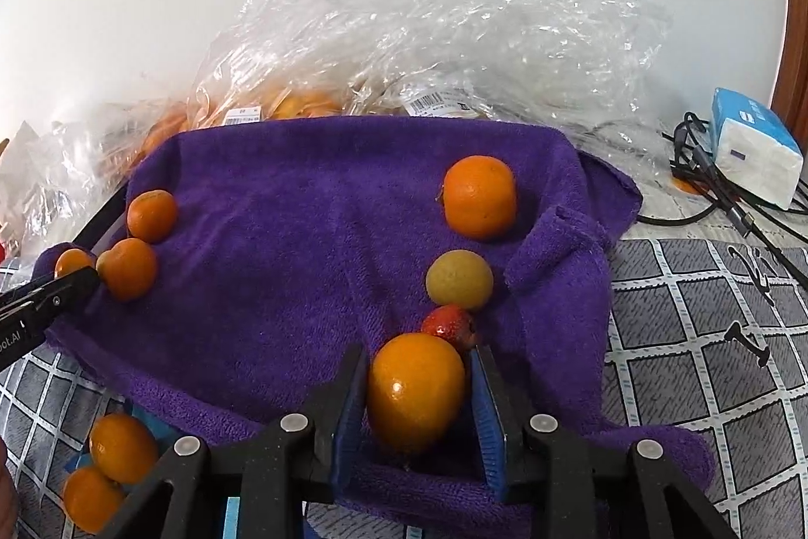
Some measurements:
**If both were identical tools, which would look smaller to this wrist camera, the orange @ (416,376) or the yellow-green fruit @ (458,278)?**
the yellow-green fruit

**To make the orange @ (416,376) as far from the camera as the yellow-green fruit @ (458,278), which way would the orange @ (416,376) need to move, away from the camera or toward the camera?**
away from the camera

